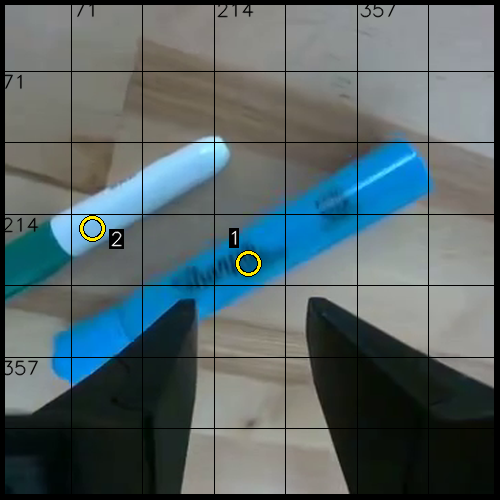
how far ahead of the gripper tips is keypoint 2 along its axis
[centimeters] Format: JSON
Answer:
{"estimate_cm": 1.5}
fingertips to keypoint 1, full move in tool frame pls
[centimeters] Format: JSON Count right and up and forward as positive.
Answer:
{"right_cm": -0.3, "up_cm": 0.9, "forward_cm": 1.6}
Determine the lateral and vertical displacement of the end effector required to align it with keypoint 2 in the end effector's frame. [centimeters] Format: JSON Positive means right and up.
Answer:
{"right_cm": -4.4, "up_cm": 2.0}
